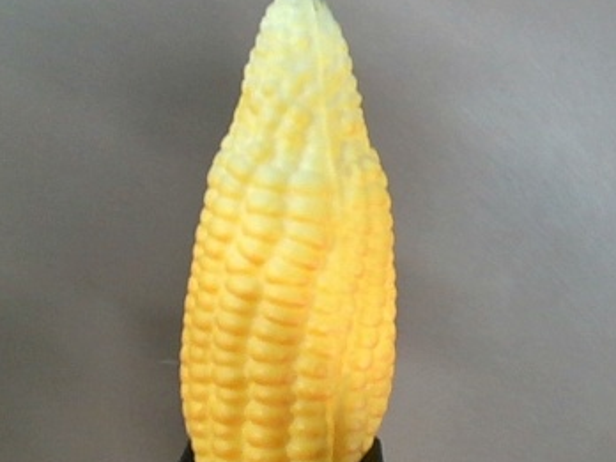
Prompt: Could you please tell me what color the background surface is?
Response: The background surface is a plain grayish color.

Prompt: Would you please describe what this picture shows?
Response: The picture shows a close-up of a yellow ear of corn, paler toward its tapered tip, against a plain grayish background.

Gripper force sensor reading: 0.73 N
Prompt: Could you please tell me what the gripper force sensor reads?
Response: The gripper force sensor reads 0.73 N.

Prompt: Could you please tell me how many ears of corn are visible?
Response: One ear of corn.

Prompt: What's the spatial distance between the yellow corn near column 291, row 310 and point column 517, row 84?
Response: 14.8 centimetres

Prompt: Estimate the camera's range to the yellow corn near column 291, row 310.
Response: 12.1 centimetres

